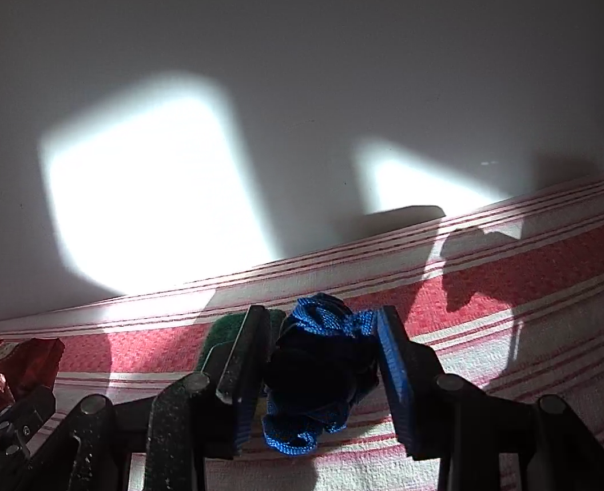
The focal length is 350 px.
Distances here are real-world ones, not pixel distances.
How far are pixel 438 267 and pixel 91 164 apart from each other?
1.116 feet

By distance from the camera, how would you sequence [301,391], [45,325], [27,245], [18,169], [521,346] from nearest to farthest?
[301,391]
[521,346]
[18,169]
[27,245]
[45,325]

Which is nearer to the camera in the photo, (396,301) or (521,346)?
(521,346)

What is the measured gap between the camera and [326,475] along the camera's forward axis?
0.164 meters

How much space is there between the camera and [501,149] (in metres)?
0.296

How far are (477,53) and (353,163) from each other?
156 millimetres

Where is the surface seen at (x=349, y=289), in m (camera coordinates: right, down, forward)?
(0.040, 0.037, 0.298)

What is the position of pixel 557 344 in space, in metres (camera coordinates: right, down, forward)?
(0.162, 0.067, 0.177)

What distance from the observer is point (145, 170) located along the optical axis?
306 millimetres

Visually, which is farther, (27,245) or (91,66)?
(27,245)

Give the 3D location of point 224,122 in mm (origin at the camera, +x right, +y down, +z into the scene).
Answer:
(-68, -105, 286)

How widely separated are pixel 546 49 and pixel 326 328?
1.101 ft

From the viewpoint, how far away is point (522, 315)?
0.685ft

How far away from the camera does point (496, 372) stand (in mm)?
182

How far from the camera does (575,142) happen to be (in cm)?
28.8

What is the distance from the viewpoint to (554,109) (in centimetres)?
27.2

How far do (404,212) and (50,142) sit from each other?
0.370 m

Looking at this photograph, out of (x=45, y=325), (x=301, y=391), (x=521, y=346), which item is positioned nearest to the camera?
(x=301, y=391)

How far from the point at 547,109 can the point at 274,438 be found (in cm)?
36.4

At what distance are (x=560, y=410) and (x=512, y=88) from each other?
1.017 feet

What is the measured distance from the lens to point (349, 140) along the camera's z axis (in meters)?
0.296

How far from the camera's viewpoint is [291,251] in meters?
0.353

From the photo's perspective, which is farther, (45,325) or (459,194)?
(45,325)
